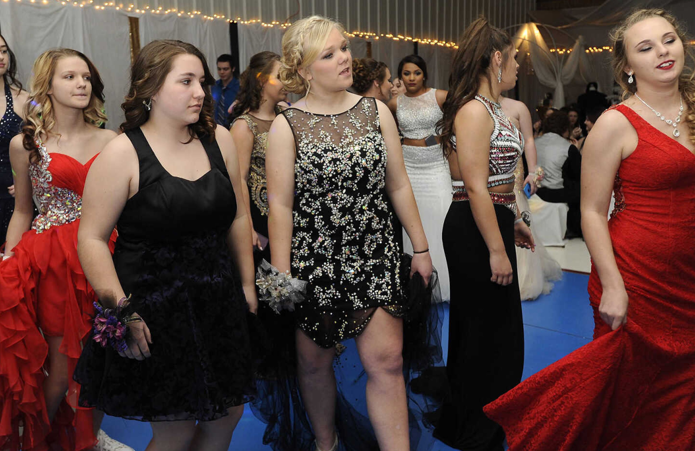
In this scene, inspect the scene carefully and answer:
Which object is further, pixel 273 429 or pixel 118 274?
pixel 273 429

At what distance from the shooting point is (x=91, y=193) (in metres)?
1.83

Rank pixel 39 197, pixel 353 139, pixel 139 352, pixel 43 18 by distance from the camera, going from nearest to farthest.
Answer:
pixel 139 352 → pixel 353 139 → pixel 39 197 → pixel 43 18

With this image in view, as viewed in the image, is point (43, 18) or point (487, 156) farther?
point (43, 18)

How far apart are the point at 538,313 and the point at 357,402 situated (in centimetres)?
239

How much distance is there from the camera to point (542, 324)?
14.5 ft

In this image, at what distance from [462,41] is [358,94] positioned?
6.74 ft

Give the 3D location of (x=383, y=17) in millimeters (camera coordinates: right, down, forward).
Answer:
(580, -3299, 10781)

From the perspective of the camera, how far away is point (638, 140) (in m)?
1.96

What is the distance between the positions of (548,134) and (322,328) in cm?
590

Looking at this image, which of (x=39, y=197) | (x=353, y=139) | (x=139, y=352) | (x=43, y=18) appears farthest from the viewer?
(x=43, y=18)

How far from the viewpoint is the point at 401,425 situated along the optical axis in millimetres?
2346

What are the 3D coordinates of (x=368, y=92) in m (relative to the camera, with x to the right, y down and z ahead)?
(0.14, -0.90, 4.63)

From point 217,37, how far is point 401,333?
6790 millimetres

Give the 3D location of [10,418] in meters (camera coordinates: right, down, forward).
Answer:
(-1.24, 0.71, 2.51)

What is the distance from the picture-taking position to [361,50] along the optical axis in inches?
399

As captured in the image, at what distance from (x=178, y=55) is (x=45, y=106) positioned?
1.01 metres

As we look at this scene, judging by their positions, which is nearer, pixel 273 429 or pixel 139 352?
pixel 139 352

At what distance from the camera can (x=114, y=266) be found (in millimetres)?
1918

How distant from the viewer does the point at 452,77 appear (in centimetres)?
265

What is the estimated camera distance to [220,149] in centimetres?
210

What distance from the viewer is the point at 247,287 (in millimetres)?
2159

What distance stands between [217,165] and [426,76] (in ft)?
11.4
